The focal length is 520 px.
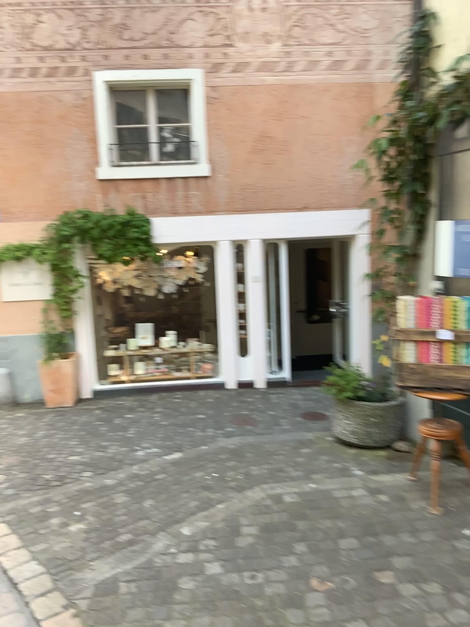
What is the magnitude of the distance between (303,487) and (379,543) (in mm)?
810

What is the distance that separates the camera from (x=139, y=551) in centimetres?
283

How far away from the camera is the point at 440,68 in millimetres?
4102

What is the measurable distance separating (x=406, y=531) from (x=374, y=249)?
278 centimetres

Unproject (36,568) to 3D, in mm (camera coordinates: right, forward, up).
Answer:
(-1053, 2768, -1355)

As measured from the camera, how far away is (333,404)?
4715mm

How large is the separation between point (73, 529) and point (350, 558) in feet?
5.48

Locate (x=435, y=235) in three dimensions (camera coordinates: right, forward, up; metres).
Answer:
(1.61, 4.22, 0.62)

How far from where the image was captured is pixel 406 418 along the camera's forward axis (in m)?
4.42

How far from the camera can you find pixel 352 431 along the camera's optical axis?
4.57 meters

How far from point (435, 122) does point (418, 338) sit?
202cm

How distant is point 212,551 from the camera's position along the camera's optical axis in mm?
2750

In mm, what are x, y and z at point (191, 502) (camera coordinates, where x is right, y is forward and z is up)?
(-296, 3449, -1253)

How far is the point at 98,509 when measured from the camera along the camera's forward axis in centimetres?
347

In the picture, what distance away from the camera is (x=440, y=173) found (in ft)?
13.6

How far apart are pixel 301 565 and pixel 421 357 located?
4.34ft

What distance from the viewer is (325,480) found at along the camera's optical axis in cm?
365
